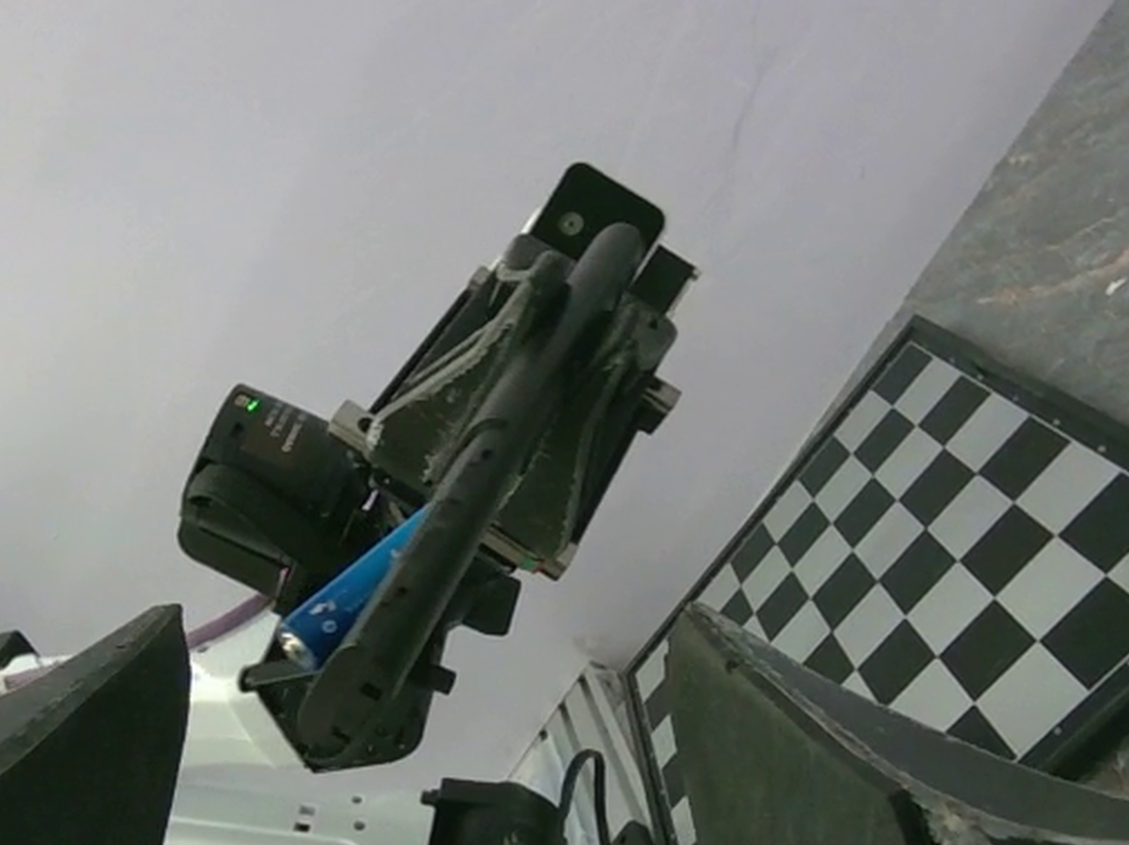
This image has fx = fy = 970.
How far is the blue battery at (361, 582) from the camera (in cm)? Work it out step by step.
True size ≈ 3.2 cm
Edges: (287, 656), (417, 527)
Size in pixels = √((417 − 287)² + (656 − 527)²) = 183 px
Distance from the camera = focal length × true size ÷ size in pixels = 970 × 3.2 ÷ 183 = 17.0 cm
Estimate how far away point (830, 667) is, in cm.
49.2
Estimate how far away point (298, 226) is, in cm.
70.6
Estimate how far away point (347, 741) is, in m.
0.16
